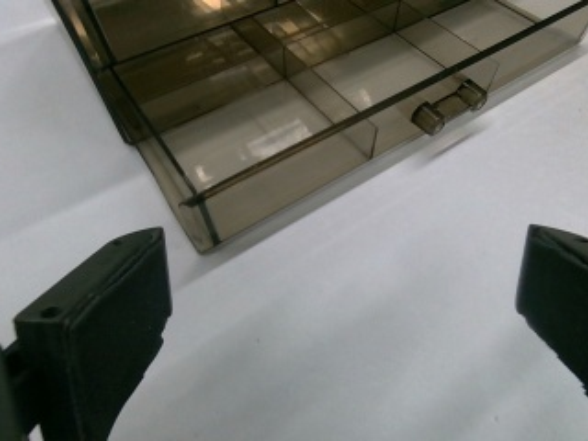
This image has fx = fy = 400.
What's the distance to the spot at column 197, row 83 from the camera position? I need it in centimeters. It's 17.7 centimetres away.
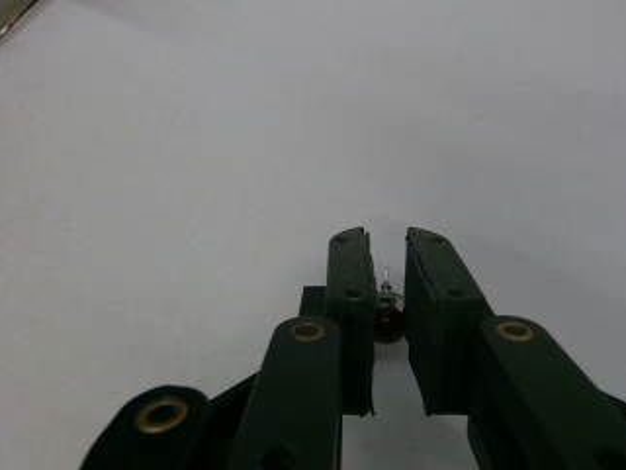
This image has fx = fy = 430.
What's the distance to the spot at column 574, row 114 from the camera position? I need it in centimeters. It's 13.6 centimetres away.
